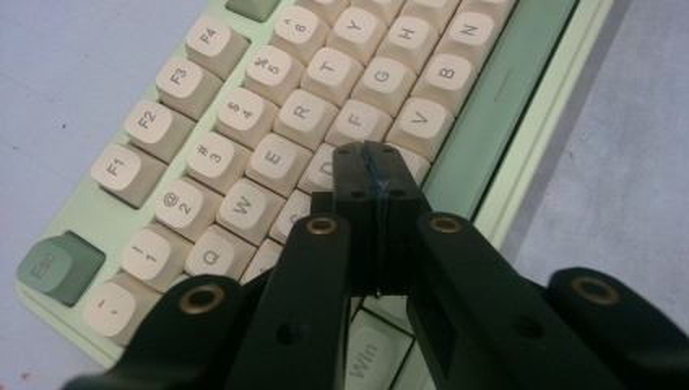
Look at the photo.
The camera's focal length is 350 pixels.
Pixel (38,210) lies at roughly seven inches from the camera.
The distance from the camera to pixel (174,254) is four inches.
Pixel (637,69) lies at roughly five inches from the camera.
